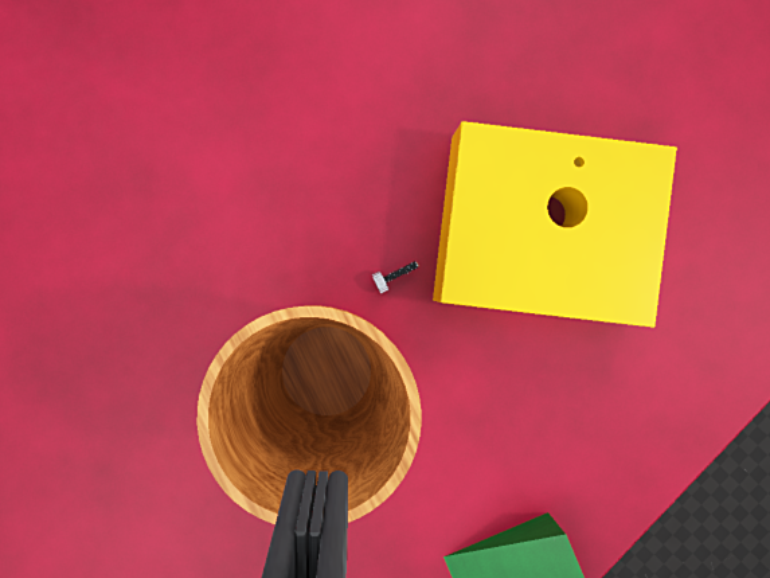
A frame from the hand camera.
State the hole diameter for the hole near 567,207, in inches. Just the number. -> 0.8
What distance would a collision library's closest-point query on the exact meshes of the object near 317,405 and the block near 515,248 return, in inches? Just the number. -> 1.5
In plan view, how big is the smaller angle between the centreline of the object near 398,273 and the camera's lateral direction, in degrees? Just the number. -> 26
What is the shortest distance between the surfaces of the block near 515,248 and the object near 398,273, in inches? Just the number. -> 0.4
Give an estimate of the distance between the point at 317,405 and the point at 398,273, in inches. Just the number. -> 3.4
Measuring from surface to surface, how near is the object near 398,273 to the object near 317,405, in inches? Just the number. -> 0.9
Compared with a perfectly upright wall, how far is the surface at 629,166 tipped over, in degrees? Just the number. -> 90
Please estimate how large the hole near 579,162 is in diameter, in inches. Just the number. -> 0.2
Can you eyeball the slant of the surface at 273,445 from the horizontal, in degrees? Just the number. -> 83
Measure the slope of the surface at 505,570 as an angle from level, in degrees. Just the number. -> 24
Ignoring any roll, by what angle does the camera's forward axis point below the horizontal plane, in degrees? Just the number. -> 87
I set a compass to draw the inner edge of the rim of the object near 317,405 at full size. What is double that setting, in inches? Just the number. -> 2.9
